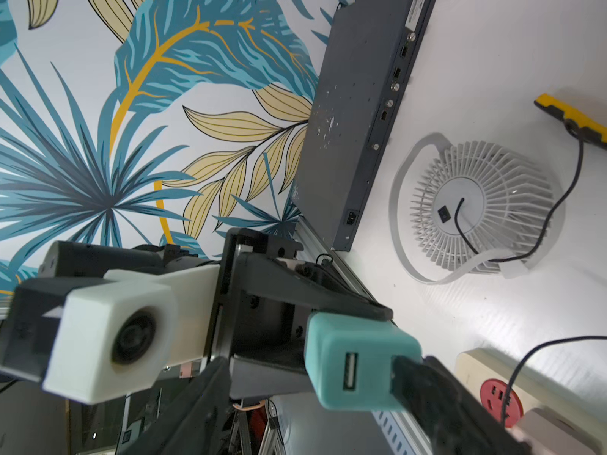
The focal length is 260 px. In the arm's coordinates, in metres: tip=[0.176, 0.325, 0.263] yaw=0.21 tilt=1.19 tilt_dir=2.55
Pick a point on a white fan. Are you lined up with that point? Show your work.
White fan: pixel (477, 205)
Going straight down, the gripper lands at: (324, 369)
Offset right in the picture ≈ -0.036 m (measured in the arm's xy plane; from this camera angle, the point appears right of the landing spot)
Offset up in the picture ≈ 0.106 m
Picture right, in the arm's axes = (cos(yaw), sin(yaw)) = (cos(0.21), sin(0.21)) = (0.978, 0.208)
Picture up, in the arm's axes = (-sin(yaw), cos(yaw)) = (-0.208, 0.978)
Move = offset right × picture right + offset up × picture up = -0.036 × (0.978, 0.208) + 0.106 × (-0.208, 0.978) = (-0.057, 0.096) m
Target = tip + move = (0.176, 0.325) + (-0.057, 0.096) = (0.119, 0.421) m
Length of the move = √((-0.057)² + 0.096²) = 0.112 m
Lined up (within 0.02 m)? 0.112 ≥ 0.02, so no
